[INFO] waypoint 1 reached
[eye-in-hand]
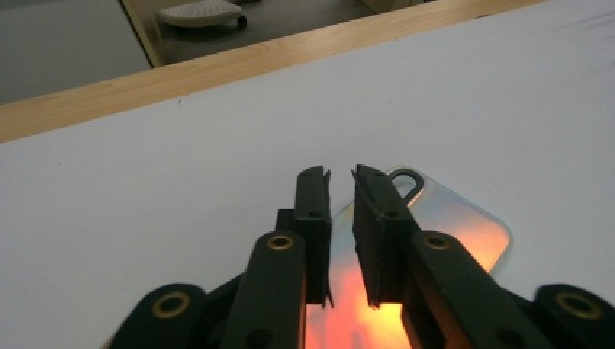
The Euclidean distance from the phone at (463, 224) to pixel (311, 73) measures 174 mm.
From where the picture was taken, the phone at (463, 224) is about 172 mm away.
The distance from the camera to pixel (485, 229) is 170 mm.
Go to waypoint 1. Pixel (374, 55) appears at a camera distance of 286 mm.
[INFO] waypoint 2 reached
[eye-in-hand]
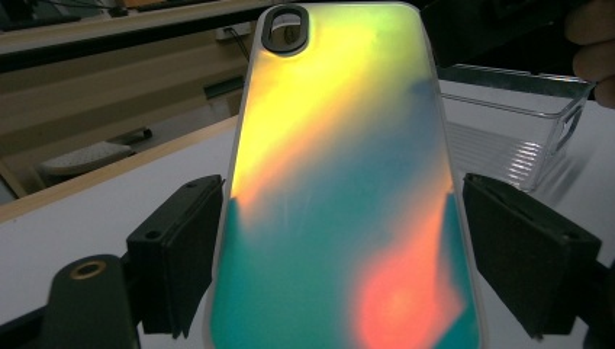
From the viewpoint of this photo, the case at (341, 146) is 94 mm away.
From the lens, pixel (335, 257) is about 79 mm away.
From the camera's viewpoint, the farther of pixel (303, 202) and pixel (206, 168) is pixel (206, 168).
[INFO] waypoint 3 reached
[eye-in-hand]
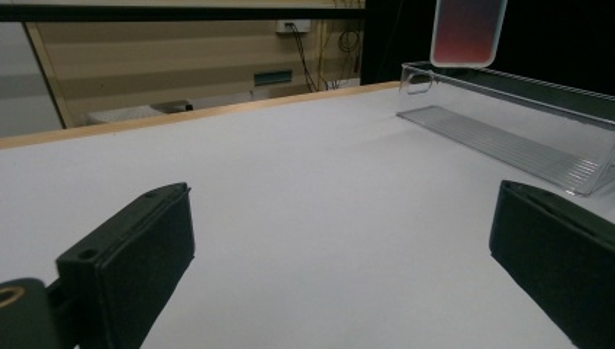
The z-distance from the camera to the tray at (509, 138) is 373 mm.
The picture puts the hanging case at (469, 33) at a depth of 366 mm.
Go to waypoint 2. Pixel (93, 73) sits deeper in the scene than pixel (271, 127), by 1047 mm.
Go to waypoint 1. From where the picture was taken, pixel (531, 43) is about 288 mm away.
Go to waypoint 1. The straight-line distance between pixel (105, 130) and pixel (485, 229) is 268 mm.
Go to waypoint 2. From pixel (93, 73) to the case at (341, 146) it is 1368 mm.
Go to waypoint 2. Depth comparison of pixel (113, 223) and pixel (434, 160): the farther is pixel (113, 223).
